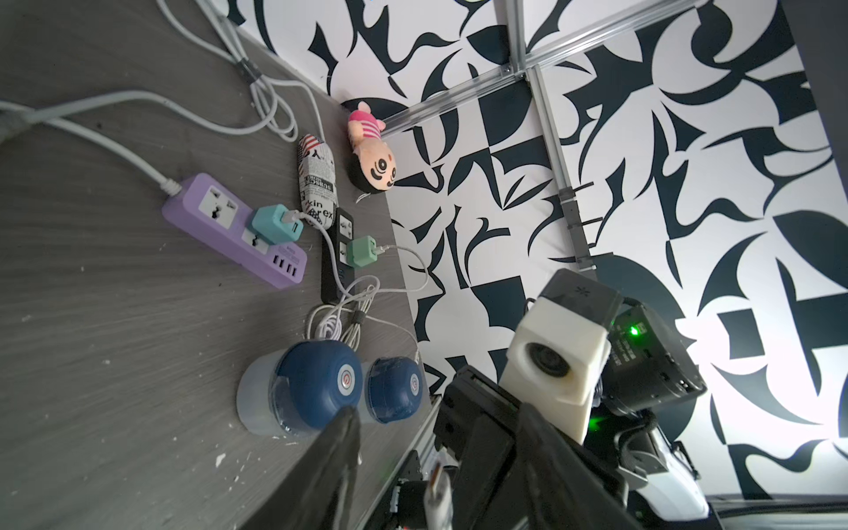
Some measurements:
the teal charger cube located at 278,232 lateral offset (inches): left by 6.9
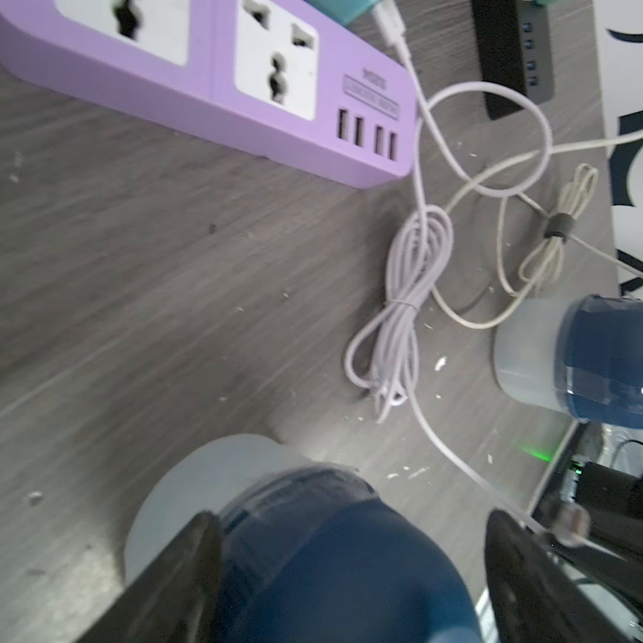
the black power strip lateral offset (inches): right by 4.3
